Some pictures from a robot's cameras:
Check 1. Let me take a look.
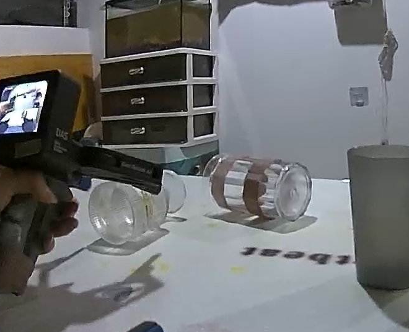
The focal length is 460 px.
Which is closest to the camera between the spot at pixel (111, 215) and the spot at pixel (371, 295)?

the spot at pixel (371, 295)

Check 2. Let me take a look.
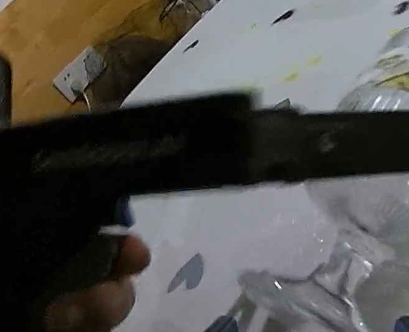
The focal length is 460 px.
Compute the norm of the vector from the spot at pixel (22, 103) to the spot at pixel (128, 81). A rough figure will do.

13 inches

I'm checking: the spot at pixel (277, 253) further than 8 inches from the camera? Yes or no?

yes

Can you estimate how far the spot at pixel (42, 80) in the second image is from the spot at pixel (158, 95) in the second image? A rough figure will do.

31 inches

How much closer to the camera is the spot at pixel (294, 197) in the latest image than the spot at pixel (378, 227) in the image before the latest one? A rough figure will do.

3 inches

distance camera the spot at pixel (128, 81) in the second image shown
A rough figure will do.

49 inches

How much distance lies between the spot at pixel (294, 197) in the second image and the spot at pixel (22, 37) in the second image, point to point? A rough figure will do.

48 inches

